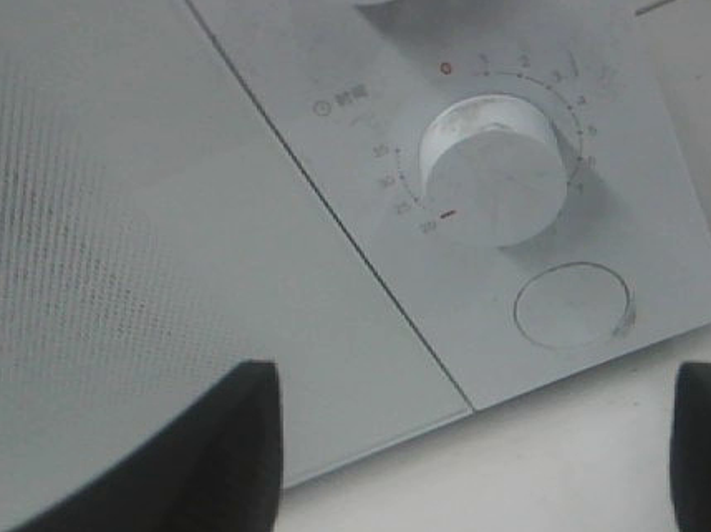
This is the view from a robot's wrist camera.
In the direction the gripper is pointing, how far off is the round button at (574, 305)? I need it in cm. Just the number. 12.6
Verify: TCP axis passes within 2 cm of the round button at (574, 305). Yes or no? no
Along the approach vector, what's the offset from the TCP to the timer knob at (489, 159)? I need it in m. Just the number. 0.091
